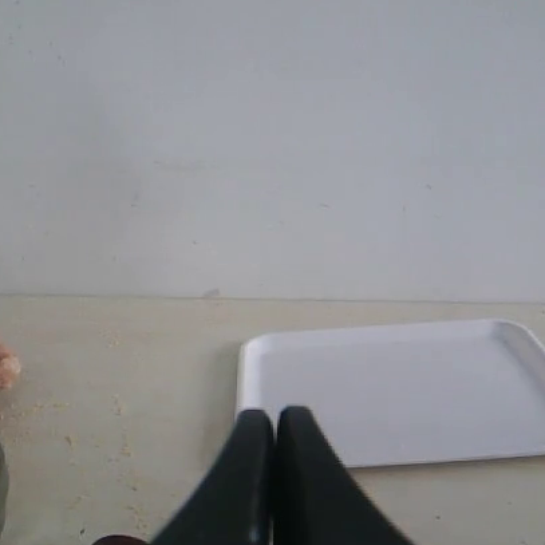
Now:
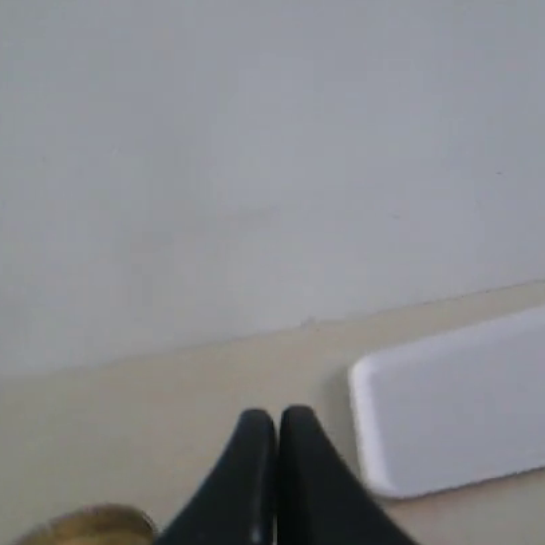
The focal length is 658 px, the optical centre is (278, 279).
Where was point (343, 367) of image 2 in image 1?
[237, 342]
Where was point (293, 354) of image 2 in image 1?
[189, 322]
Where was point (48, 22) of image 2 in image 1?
out of view
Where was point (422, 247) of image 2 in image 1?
[340, 242]
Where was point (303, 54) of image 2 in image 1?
[266, 17]
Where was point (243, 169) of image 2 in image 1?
[179, 121]
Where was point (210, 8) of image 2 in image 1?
out of view
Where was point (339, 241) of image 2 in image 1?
[260, 219]
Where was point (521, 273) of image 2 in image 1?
[427, 289]
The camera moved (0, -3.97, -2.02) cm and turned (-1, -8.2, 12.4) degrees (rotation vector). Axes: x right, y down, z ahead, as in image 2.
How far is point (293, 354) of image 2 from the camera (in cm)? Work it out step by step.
Match in image 1: (189, 322)
Lens distortion: small
Without the rotation = (189, 322) rotated by (1, 8.2, -12.4) degrees = (293, 318)
Disparity in y = 318 - 354 = -36 px
Pixels from centre = 318 - 279 = 39 px
Depth = (focal length * move down - pixels from centre * move ahead) / disparity = (658 * (-3.97) - 39 * (-2.02)) / (-36) = (-2612.26 - (-78.78)) / (-36) = -2533.48 / (-36) = 70.4 cm
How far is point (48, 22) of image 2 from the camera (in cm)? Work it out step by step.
Match in image 1: out of view, so can't triangulate
Depth by eye ~ 65.0 cm
